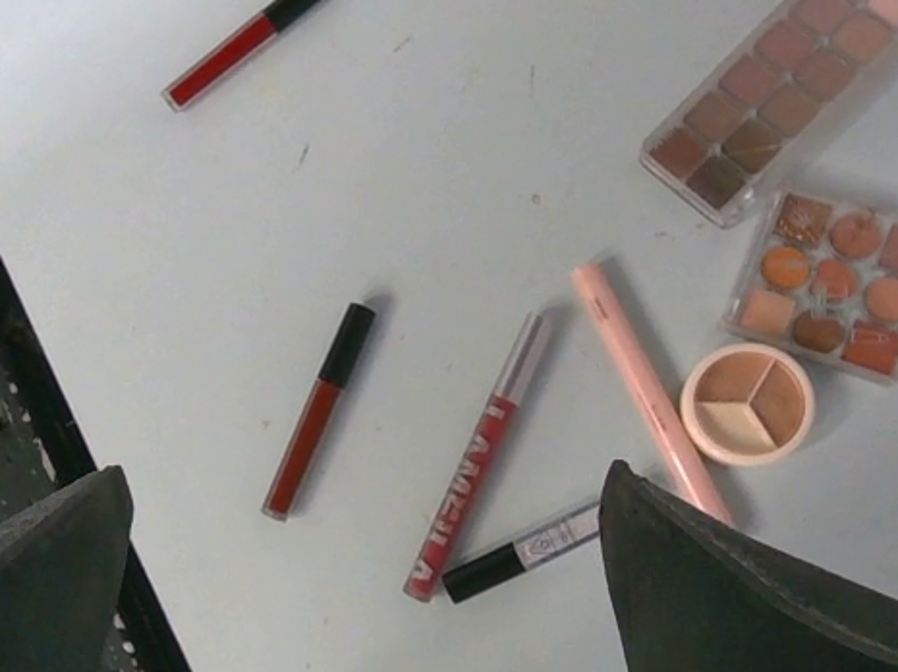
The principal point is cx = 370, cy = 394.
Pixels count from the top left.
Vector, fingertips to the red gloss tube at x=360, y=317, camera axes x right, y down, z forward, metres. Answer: (-0.003, -0.052, 0.230)
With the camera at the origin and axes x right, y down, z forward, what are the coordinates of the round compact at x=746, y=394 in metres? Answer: (0.150, 0.000, 0.331)
